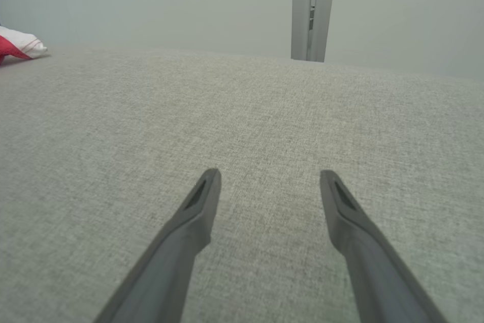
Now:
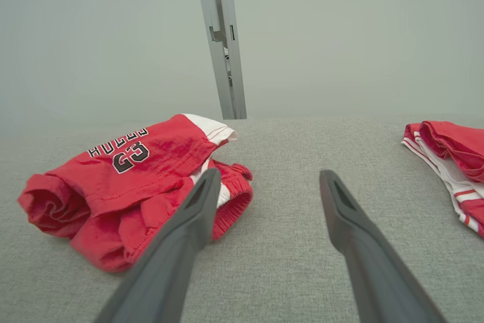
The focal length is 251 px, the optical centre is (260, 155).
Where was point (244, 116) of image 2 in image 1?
[320, 58]
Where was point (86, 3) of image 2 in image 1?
out of view
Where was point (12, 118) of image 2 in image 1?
[51, 30]
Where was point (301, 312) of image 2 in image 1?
out of view
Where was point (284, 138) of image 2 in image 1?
[436, 111]
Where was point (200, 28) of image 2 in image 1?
out of view
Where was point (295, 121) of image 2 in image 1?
[441, 79]
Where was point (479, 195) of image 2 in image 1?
out of view
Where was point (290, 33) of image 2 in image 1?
out of view
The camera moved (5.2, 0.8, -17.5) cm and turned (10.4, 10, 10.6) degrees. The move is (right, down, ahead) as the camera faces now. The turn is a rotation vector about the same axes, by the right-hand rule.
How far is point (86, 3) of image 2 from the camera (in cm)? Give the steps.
Same point in image 1: out of view, so can't triangulate
Depth ≈ 63.2 cm
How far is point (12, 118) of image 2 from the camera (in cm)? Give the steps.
Same point in image 1: (51, 30)
Lens distortion: too large to triangulate
Depth ≈ 81.9 cm
